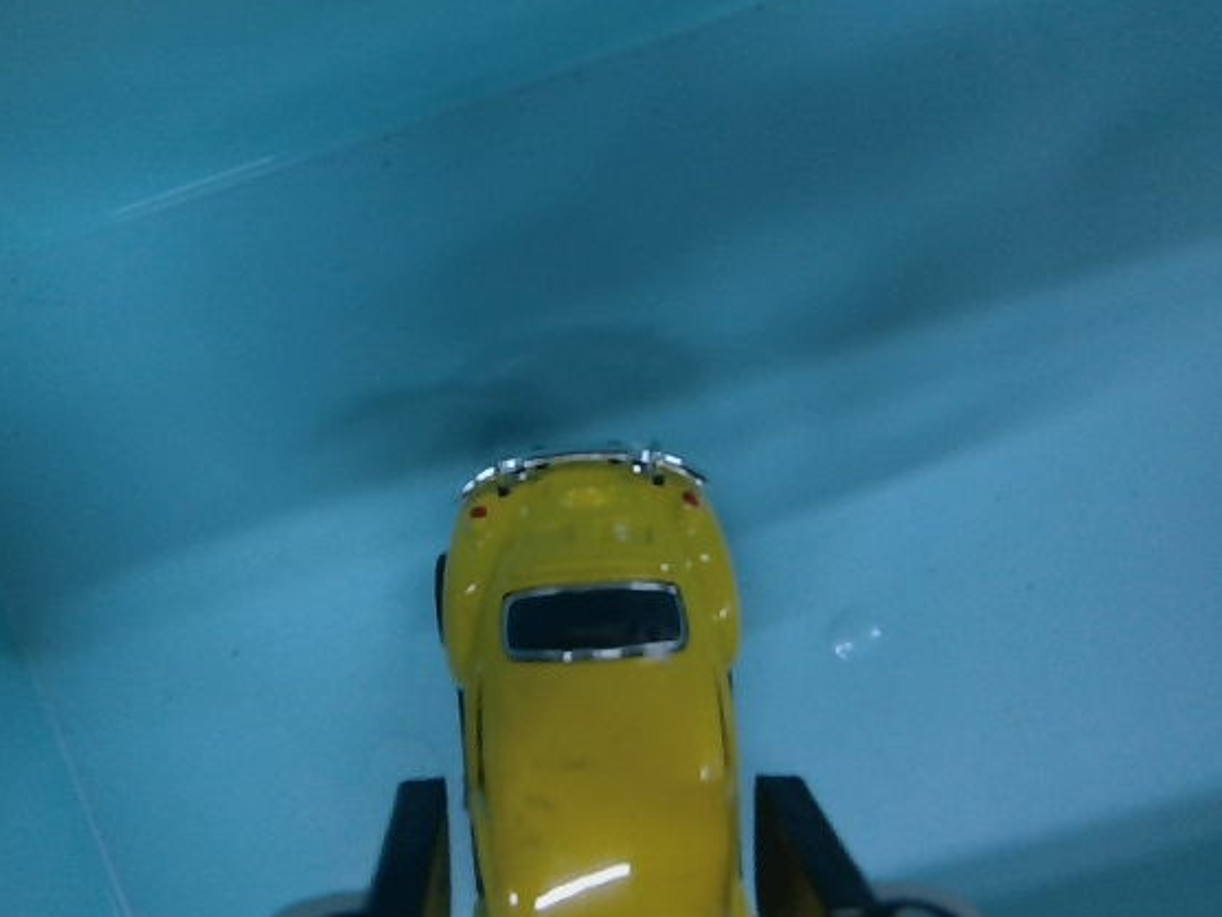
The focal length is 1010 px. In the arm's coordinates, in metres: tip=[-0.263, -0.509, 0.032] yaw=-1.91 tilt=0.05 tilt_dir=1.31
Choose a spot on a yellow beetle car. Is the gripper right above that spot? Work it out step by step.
Yellow beetle car: pixel (597, 709)
Going straight down, the gripper lands at: (601, 841)
Offset right in the picture: about 0.000 m
Offset up in the picture: about 0.028 m
Picture right, in the arm's axes = (cos(yaw), sin(yaw)) = (cos(-1.91), sin(-1.91)) = (-0.333, -0.943)
Picture up, in the arm's axes = (-sin(yaw), cos(yaw)) = (0.943, -0.333)
Move = offset right * picture right + offset up * picture up = 0.000 * (-0.333, -0.943) + 0.028 * (0.943, -0.333) = (0.026, -0.009) m
New position = tip + move = (-0.263, -0.509) + (0.026, -0.009) = (-0.237, -0.518) m
Distance to move = sqrt(0.026^2 + (-0.009)^2) = 0.028 m
Lined up (within 0.02 m)? 0.028 >= 0.02, so no
